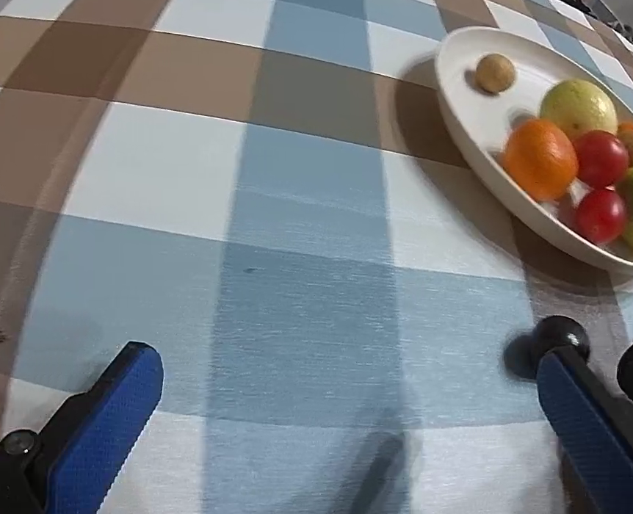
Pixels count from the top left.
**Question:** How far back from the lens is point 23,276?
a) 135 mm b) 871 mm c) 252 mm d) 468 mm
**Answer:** a)

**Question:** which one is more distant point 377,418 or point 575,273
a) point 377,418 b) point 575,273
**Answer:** b)

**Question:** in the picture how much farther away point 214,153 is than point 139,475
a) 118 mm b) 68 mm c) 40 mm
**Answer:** b)

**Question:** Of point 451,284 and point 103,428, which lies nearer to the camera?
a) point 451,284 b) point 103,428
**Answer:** b)

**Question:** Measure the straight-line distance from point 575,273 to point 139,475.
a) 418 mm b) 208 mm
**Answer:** b)

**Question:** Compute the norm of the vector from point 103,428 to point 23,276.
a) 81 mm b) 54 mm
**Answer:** a)

